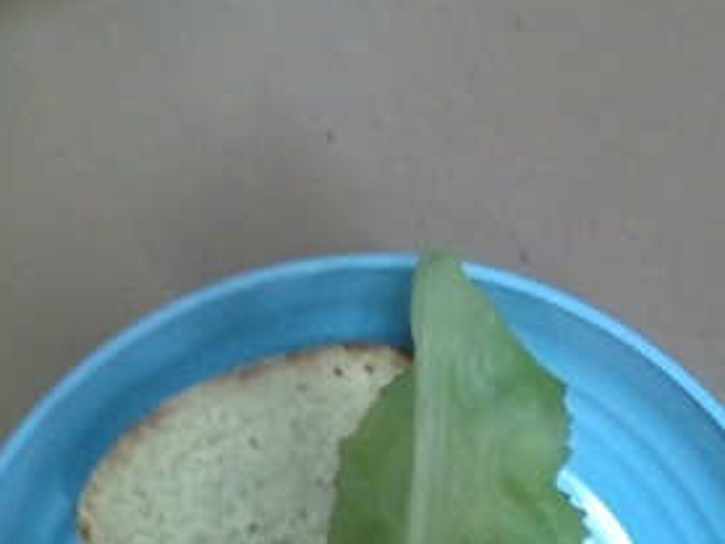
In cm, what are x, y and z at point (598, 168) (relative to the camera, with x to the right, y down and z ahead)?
(6.0, -2.6, 25.7)

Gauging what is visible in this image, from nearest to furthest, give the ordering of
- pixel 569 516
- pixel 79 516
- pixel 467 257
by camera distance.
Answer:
1. pixel 569 516
2. pixel 79 516
3. pixel 467 257

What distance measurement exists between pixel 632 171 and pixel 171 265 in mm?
120

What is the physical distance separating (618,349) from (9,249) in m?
0.160

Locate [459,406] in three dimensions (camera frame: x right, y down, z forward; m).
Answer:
(0.020, 0.027, 0.202)

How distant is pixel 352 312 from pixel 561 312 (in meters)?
0.048

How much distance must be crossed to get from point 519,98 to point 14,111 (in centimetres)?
13.8

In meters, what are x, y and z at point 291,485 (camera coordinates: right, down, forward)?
(-0.016, 0.047, 0.224)

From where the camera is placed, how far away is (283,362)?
23.4cm

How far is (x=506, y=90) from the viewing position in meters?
0.266

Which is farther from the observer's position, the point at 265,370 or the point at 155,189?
the point at 155,189

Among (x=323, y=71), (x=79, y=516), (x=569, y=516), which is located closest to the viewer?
(x=569, y=516)

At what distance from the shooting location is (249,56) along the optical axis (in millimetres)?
279

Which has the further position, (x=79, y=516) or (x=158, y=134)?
(x=158, y=134)

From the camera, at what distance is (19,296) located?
26.8cm

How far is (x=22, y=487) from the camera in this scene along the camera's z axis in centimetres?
22.9

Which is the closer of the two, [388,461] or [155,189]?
[388,461]

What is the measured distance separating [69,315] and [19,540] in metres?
0.061

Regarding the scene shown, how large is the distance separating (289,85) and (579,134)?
0.257 ft

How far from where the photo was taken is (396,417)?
20.8cm

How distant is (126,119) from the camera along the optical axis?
0.914 feet

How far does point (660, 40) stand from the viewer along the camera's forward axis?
26.5cm

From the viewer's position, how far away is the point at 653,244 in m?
0.250
